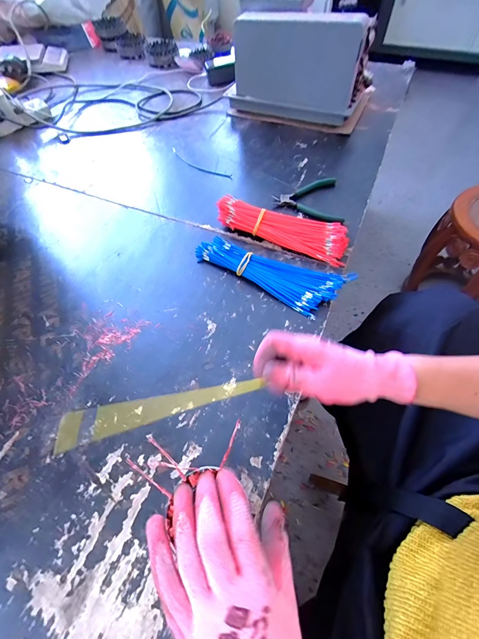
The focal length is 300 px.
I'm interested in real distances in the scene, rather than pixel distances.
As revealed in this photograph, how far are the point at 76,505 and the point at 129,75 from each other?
1.237m

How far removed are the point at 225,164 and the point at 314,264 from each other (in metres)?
0.369

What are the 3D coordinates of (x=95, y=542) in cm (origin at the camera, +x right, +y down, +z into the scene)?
(-15.9, 24.7, 33.3)

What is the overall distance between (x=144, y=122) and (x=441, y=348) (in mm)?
915

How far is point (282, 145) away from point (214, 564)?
827mm

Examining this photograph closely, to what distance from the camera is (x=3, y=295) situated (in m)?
0.534

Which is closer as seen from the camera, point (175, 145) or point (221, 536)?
point (221, 536)

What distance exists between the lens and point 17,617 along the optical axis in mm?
304

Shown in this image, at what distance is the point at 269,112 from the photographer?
0.802m

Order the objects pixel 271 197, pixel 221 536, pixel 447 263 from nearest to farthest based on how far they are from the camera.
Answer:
pixel 221 536, pixel 271 197, pixel 447 263

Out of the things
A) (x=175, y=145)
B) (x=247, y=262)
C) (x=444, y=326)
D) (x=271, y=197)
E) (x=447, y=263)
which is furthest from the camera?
(x=447, y=263)

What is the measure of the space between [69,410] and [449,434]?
521 mm

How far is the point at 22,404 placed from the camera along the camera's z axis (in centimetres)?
42.5

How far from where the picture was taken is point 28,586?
31.6 centimetres

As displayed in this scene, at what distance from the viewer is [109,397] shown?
0.426m

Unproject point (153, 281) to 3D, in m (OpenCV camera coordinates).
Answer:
(-0.151, -0.066, 0.529)

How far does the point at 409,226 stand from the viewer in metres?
1.392

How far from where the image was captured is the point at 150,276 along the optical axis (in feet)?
1.749

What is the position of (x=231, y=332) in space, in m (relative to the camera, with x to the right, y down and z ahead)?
(-0.013, 0.020, 0.470)

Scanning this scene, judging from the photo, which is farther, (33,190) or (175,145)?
(175,145)

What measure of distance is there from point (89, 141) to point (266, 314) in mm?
728

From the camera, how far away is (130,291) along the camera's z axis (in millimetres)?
521

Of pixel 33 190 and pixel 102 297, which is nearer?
pixel 102 297
